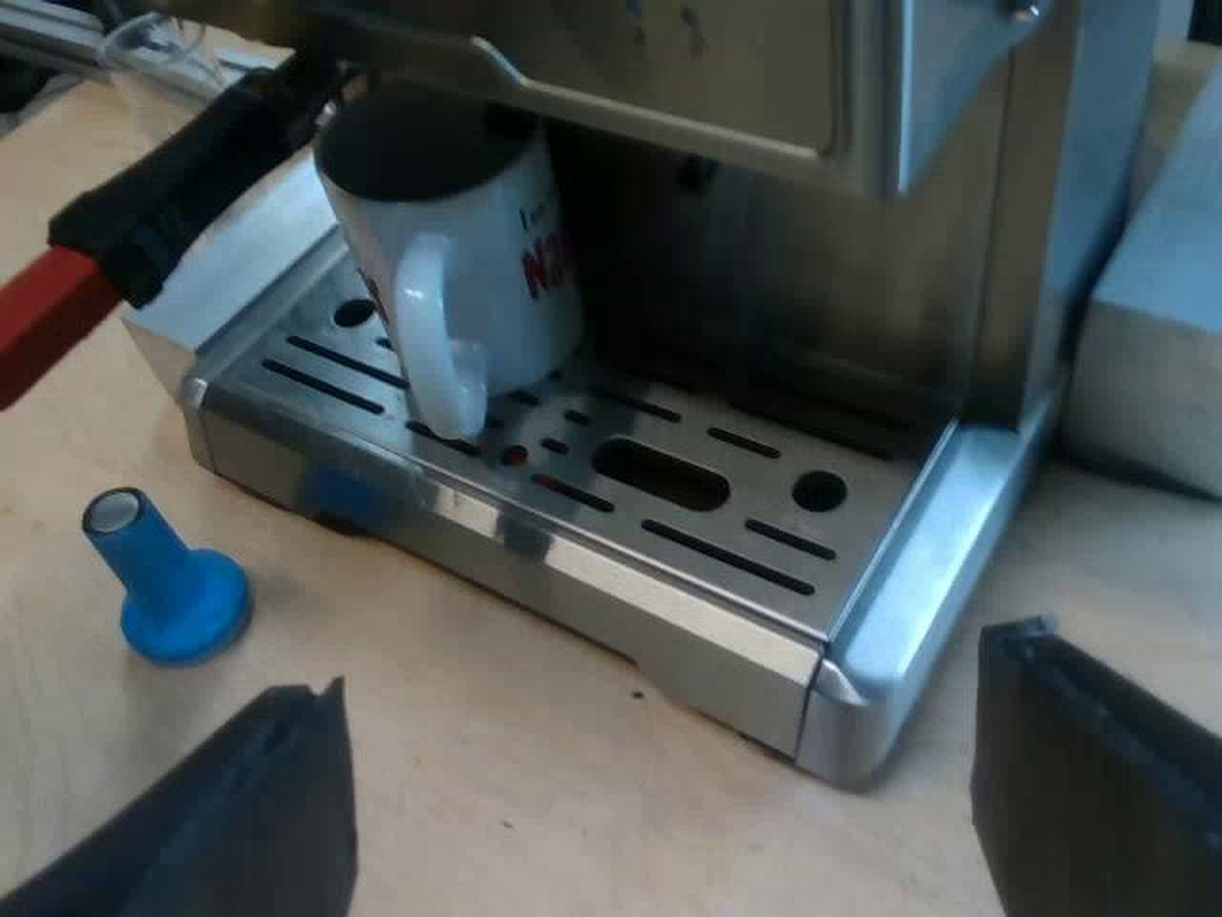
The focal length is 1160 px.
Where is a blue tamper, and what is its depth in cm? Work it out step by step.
Location: (172, 589)
Edge pixels: (82, 529), (232, 641)
Span in the image = √((232 − 82)² + (641 − 529)²) = 187 px
True span ≈ 7.4 cm
Depth = focal length × true span ÷ span in the image = 1160 × 7.4 ÷ 187 = 45.9 cm
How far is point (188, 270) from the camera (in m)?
0.546
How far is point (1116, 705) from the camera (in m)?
0.090
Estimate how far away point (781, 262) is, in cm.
42.0
